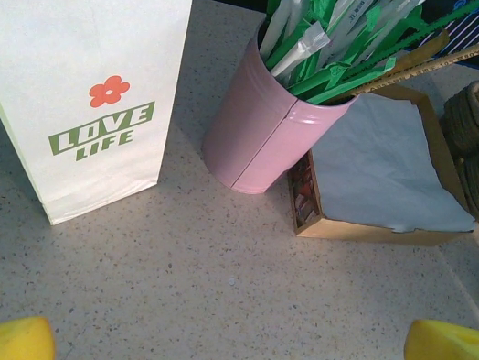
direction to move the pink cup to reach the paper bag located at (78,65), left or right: left
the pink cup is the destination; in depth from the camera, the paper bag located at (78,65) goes farther
